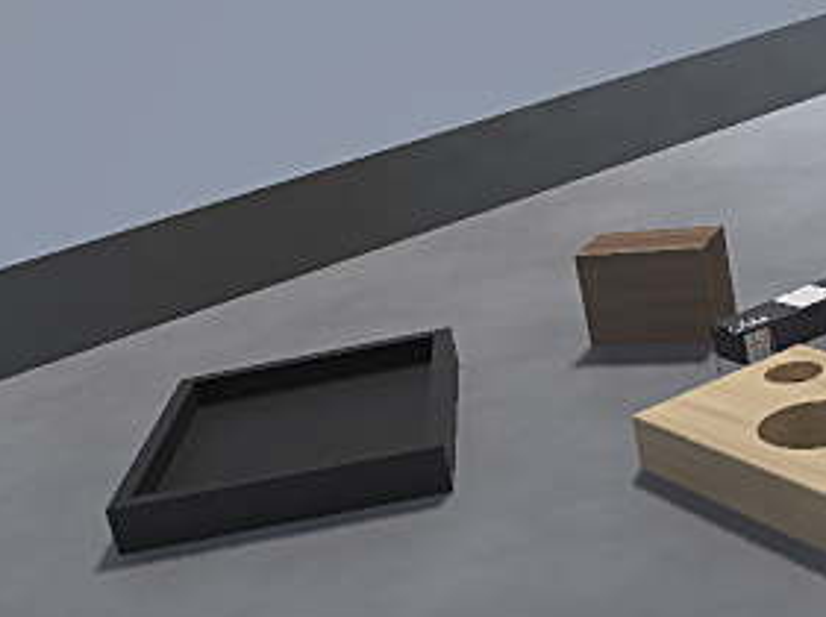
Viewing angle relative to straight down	74°
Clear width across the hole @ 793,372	17 millimetres
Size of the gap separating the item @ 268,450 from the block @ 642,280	49 millimetres
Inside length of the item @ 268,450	99 millimetres
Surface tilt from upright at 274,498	0°
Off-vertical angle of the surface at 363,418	90°
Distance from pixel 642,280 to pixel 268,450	140 millimetres
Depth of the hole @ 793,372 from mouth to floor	6 millimetres
